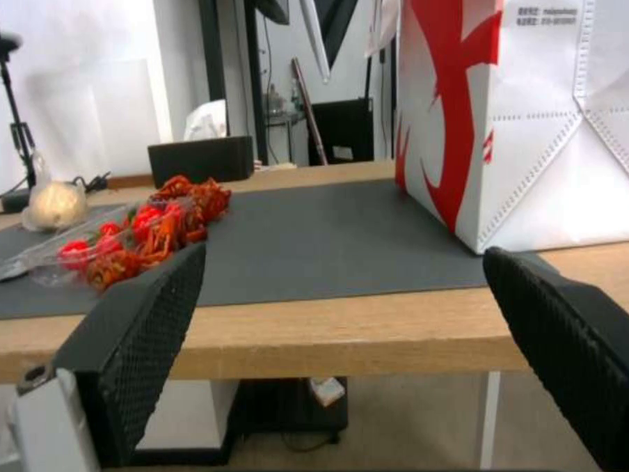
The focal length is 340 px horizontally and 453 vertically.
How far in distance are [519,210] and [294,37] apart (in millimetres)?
2746

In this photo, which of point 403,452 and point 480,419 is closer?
point 480,419

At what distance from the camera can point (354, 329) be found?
0.816 ft

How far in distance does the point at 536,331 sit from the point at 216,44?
1.050 m

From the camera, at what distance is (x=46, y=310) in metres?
0.326

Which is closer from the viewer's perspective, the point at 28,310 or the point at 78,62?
the point at 28,310

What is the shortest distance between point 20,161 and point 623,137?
4.241ft

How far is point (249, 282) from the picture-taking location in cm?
33.3

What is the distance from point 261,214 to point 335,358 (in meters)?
0.327

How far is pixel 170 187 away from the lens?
629mm

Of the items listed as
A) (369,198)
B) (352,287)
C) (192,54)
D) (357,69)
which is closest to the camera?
(352,287)

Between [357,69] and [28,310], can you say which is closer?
[28,310]

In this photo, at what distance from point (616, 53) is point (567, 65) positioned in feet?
0.134

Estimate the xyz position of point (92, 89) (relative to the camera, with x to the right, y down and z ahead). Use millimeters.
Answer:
(-590, -293, 899)

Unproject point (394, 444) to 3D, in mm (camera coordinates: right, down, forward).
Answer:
(283, 548, 1179)

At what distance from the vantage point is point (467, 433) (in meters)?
1.195

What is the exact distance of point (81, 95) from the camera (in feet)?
2.971

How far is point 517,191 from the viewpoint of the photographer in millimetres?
312

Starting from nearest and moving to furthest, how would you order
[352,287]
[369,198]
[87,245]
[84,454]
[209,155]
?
1. [84,454]
2. [352,287]
3. [87,245]
4. [369,198]
5. [209,155]

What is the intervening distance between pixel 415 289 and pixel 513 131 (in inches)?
5.54

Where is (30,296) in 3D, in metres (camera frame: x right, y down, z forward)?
(-0.300, 0.048, 0.356)

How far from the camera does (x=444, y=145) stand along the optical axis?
14.68 inches

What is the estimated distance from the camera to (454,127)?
0.350 meters
